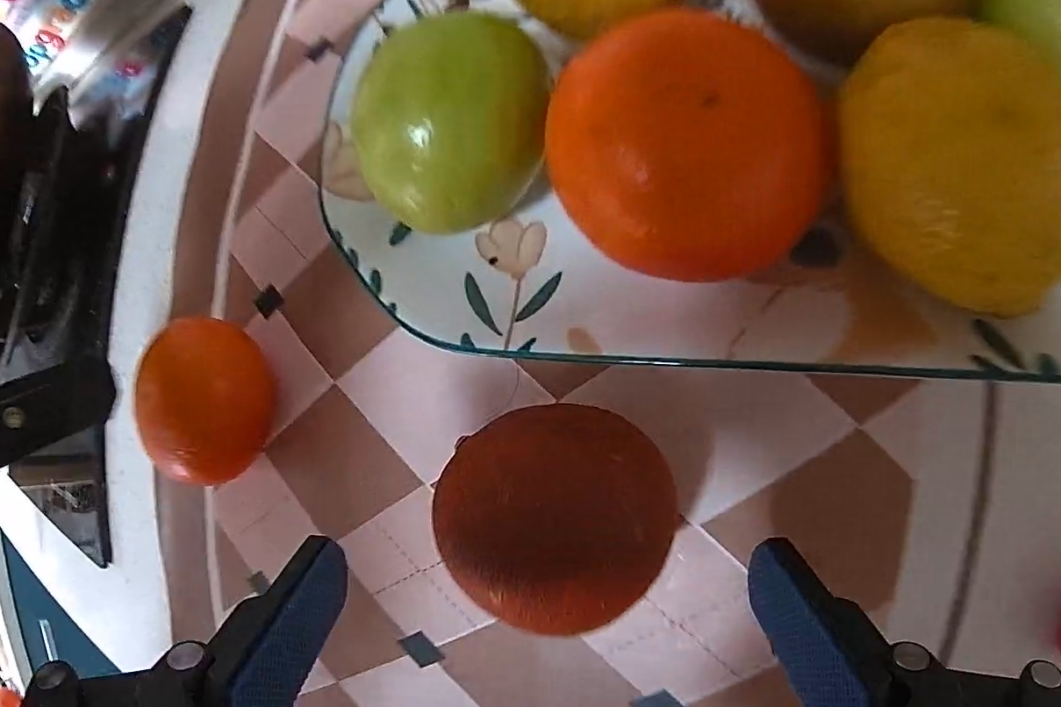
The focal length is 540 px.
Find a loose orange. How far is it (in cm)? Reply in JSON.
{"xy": [555, 517], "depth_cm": 10.3}
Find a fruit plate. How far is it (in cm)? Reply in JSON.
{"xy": [638, 346], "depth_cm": 11.9}
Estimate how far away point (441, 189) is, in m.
0.117
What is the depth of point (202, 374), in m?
0.158
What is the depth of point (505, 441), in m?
0.111
